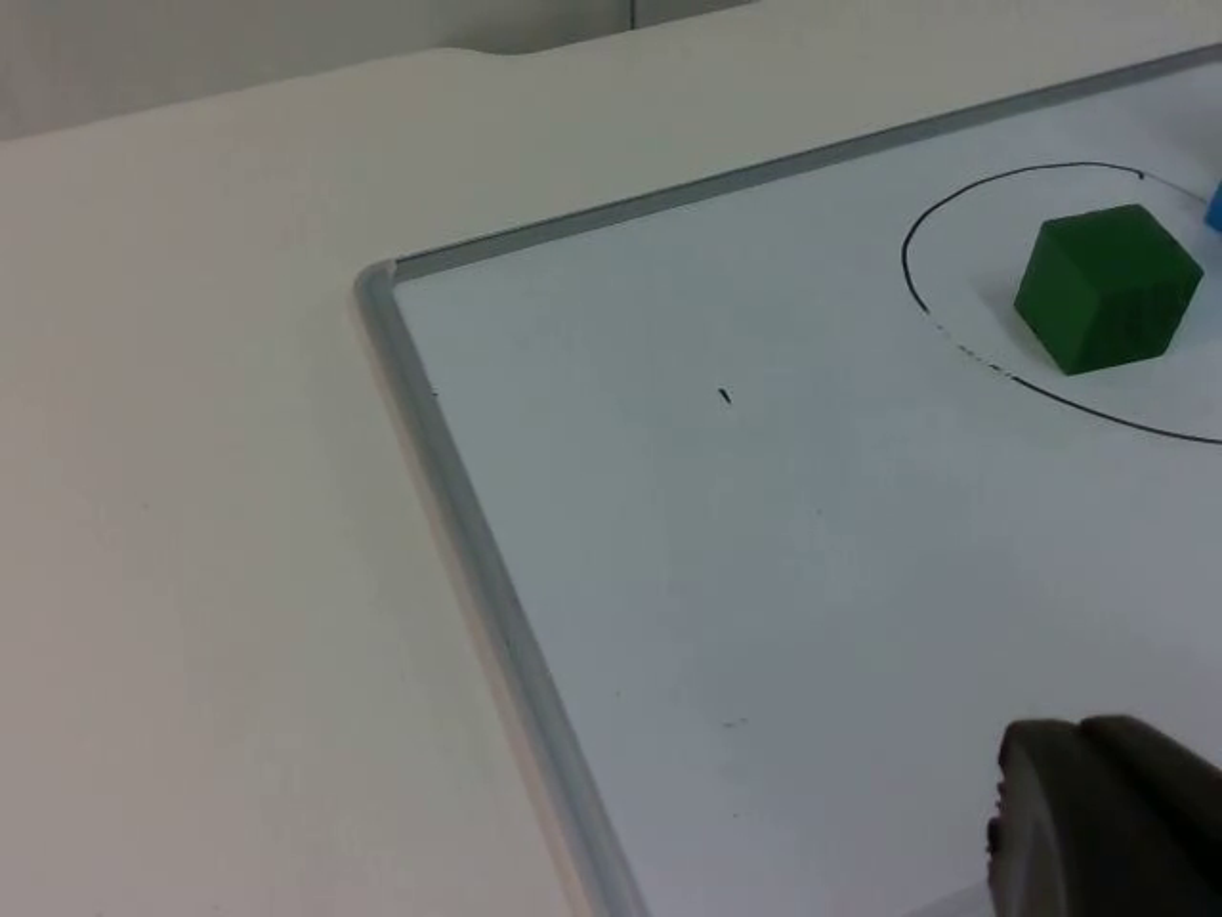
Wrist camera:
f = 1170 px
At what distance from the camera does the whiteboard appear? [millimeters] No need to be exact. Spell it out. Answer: four hundred eighty-three millimetres
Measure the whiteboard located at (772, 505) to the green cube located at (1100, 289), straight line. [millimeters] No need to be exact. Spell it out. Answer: one hundred sixty-four millimetres
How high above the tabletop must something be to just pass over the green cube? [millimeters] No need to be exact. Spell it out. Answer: fifty-five millimetres
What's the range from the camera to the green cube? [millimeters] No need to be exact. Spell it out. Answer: four hundred ninety-two millimetres
